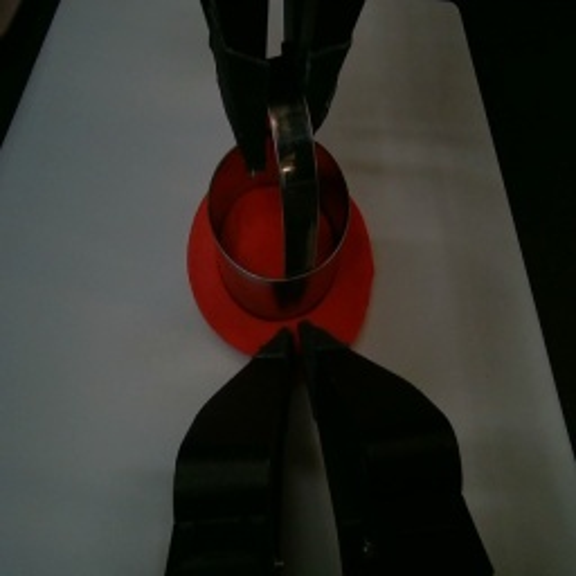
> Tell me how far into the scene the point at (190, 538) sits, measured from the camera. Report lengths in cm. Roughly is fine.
approx. 7 centimetres
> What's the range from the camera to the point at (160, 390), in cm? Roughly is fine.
approx. 14 centimetres
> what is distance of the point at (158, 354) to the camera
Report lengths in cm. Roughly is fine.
approx. 14 centimetres
